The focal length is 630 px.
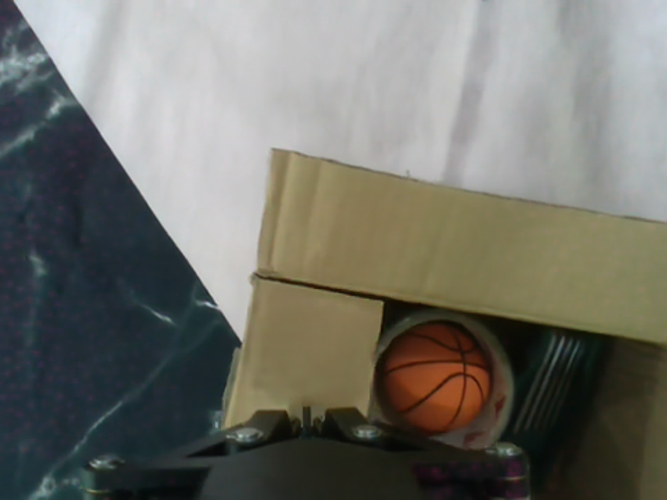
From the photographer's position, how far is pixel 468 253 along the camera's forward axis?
24.3 centimetres

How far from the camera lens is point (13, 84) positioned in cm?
38.7

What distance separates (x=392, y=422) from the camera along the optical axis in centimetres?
36.3

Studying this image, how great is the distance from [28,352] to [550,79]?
0.372 meters

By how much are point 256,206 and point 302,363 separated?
0.540ft

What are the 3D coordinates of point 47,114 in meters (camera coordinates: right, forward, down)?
(-0.178, 0.388, -0.084)

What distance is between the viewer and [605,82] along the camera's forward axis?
0.410 m

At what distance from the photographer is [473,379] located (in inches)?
13.62

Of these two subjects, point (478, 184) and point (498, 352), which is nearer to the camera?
point (498, 352)

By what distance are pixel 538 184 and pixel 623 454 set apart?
0.548 feet

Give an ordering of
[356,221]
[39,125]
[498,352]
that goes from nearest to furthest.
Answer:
[356,221]
[498,352]
[39,125]

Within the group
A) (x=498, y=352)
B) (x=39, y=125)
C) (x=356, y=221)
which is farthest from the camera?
(x=39, y=125)

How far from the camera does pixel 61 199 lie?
1.273 feet

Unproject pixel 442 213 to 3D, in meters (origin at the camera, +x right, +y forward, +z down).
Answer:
(0.041, 0.235, -0.014)

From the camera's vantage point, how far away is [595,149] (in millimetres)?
410

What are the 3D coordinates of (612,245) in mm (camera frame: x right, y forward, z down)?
(105, 240, -2)

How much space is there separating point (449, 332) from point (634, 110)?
0.196 m

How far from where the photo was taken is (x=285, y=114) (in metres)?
0.398

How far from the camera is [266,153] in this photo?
0.397 meters

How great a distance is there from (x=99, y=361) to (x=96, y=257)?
6.5 centimetres

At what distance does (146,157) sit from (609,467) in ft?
1.068

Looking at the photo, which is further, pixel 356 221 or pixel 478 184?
pixel 478 184

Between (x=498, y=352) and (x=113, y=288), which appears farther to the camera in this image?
(x=113, y=288)
